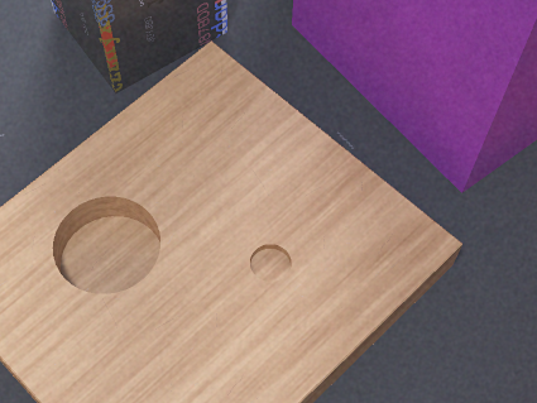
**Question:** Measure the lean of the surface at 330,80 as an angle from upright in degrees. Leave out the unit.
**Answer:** 90

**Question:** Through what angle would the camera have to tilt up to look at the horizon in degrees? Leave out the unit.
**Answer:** 61

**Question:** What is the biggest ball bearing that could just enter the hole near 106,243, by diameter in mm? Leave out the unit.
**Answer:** 37

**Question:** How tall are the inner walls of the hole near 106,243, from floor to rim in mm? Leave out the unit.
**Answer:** 15

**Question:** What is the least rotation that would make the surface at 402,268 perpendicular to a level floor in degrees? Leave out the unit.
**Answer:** 90

